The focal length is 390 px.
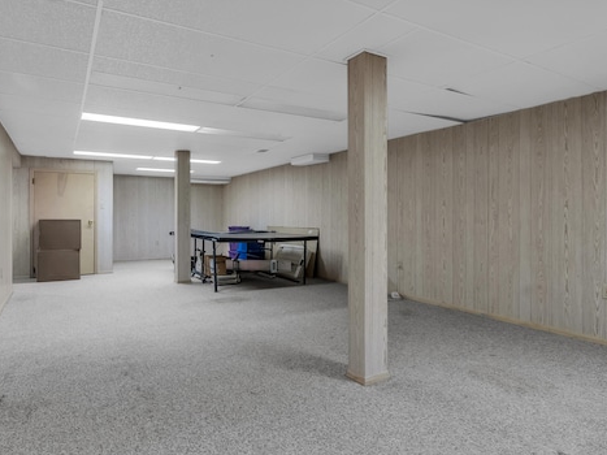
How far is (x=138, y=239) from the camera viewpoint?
32.3ft

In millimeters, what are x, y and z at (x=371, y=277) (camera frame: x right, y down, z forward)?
(452, 338, 2722)

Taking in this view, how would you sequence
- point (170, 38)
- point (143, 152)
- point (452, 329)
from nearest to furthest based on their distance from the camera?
point (170, 38)
point (452, 329)
point (143, 152)

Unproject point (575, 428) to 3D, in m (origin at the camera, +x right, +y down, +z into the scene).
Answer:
(1.45, 1.07, 2.25)

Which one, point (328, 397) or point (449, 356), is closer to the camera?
point (328, 397)

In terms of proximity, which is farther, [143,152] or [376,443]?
[143,152]

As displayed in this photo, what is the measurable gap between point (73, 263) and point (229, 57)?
553cm

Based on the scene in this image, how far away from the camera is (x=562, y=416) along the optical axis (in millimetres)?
2373

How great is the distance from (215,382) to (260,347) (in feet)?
2.58

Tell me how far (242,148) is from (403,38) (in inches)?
167

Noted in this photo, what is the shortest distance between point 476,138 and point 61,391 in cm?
474

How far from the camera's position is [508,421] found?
228 centimetres

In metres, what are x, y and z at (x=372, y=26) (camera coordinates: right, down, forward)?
(0.40, -1.20, 2.33)

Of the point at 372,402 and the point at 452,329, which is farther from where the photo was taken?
the point at 452,329

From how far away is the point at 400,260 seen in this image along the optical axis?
5.68 m

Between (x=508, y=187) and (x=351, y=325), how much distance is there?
2.73m

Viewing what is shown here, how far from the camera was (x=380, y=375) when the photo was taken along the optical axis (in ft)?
9.09

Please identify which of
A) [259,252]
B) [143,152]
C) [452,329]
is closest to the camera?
[452,329]

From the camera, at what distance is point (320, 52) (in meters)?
2.68

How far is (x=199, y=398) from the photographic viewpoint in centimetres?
240

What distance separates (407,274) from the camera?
562cm

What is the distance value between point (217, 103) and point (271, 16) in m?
1.77

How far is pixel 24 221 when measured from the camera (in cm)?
670
